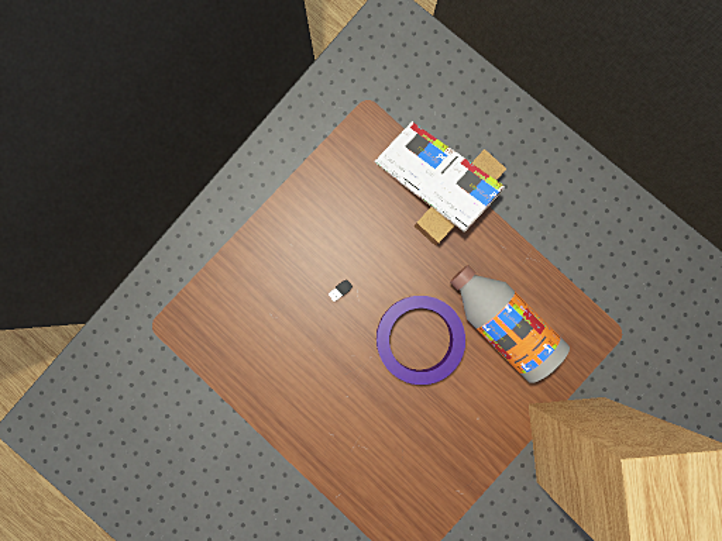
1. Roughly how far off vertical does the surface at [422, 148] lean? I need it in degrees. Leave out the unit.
70
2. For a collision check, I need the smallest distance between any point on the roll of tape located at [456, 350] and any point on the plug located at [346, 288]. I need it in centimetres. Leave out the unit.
5
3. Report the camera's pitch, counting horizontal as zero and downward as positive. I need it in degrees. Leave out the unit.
87
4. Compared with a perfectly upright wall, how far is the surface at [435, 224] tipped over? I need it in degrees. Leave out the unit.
89
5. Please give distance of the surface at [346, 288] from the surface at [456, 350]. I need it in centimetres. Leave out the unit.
15
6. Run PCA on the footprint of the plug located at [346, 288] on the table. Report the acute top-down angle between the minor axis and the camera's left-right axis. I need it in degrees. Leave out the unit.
47
